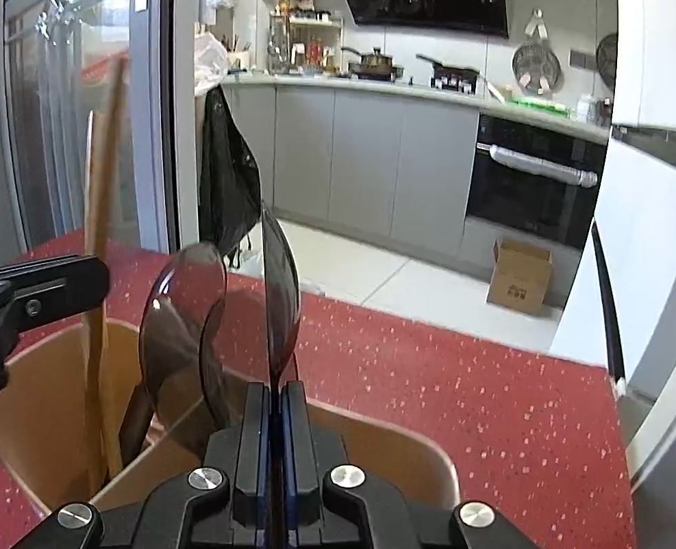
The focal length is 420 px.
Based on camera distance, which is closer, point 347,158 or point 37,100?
point 37,100

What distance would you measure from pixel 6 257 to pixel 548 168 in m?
1.874

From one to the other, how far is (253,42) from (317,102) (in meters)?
0.604

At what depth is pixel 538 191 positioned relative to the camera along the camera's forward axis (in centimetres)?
155.4

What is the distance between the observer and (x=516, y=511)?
230mm

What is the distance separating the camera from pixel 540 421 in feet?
1.019

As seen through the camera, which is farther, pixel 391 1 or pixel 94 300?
pixel 391 1

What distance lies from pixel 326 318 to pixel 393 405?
134 millimetres

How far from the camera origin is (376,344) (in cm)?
39.3

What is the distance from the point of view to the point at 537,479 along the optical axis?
25.5 cm

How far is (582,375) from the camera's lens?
0.367 m

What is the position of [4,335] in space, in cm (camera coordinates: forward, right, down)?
(7.2, -7.4, 1.3)

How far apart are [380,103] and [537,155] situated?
2.327 ft

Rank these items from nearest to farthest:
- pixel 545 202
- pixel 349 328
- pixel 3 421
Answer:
pixel 3 421 < pixel 349 328 < pixel 545 202

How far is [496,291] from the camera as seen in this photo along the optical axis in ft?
5.285

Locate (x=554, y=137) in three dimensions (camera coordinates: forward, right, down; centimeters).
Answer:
(144.6, 86.8, -53.5)

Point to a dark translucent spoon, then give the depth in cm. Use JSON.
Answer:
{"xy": [281, 296], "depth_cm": 12.6}

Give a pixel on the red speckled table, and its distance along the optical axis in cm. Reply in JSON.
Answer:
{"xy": [454, 389], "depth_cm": 34.2}

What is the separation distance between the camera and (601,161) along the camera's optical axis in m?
1.385
